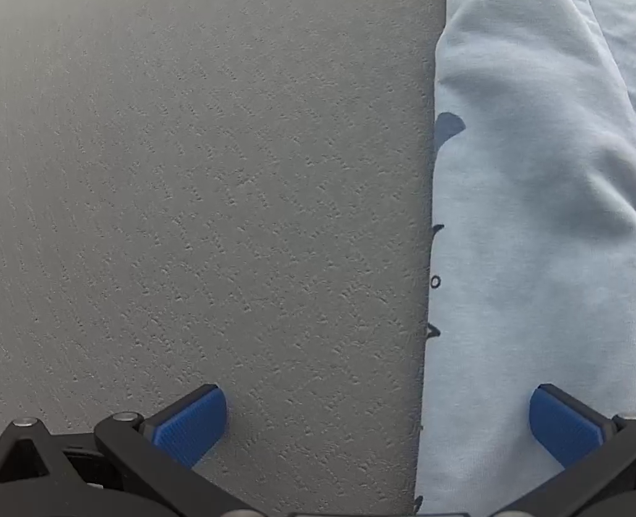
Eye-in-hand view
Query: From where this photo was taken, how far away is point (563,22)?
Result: 155 millimetres, roughly.
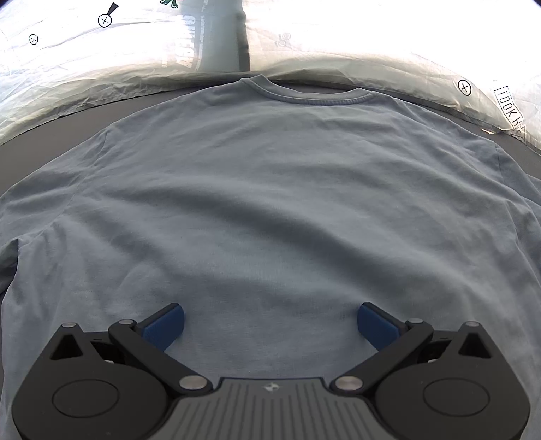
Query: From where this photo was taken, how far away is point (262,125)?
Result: 257 millimetres, roughly.
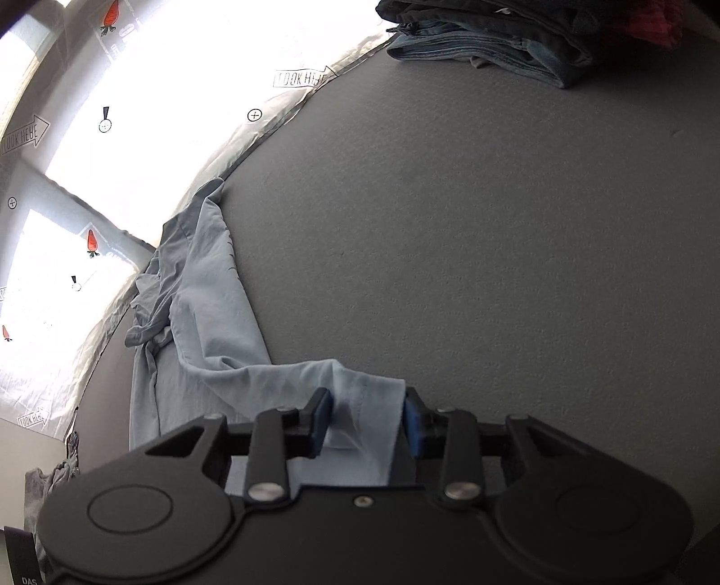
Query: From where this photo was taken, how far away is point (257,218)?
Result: 392 millimetres, roughly.
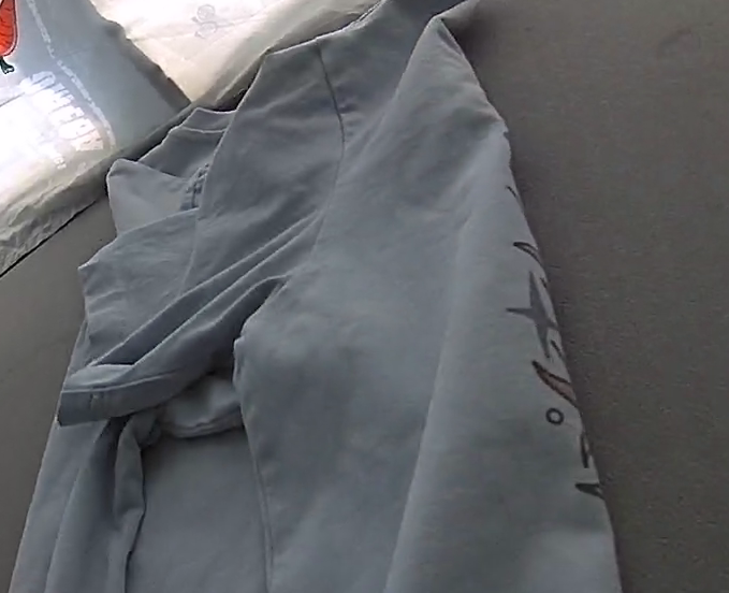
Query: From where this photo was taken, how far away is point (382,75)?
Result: 406 millimetres, roughly.
